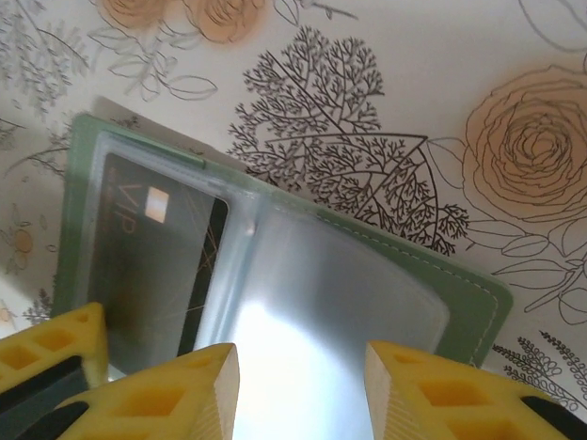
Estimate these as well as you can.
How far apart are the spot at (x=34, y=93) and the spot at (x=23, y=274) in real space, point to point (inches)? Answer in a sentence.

Measured in 3D, the distance from the spot at (x=34, y=93) to the spot at (x=23, y=274) is 3.3 inches.

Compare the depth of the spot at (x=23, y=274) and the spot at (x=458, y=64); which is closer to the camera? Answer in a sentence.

Comparing how far the spot at (x=23, y=274) and the spot at (x=458, y=64) are from the camera, the nearer is the spot at (x=458, y=64).

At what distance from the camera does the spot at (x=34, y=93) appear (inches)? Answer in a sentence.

The distance between the lens and the spot at (x=34, y=93) is 6.3 inches.

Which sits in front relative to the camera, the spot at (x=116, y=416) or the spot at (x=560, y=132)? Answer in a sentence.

Comparing the spot at (x=116, y=416) and the spot at (x=560, y=132), the smaller distance from the camera belongs to the spot at (x=116, y=416).

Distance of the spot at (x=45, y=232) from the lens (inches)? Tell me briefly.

The camera depth at the spot at (x=45, y=232) is 6.6 inches.

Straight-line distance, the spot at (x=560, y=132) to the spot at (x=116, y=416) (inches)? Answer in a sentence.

The estimated distance from the spot at (x=116, y=416) to the spot at (x=560, y=132) is 4.5 inches.

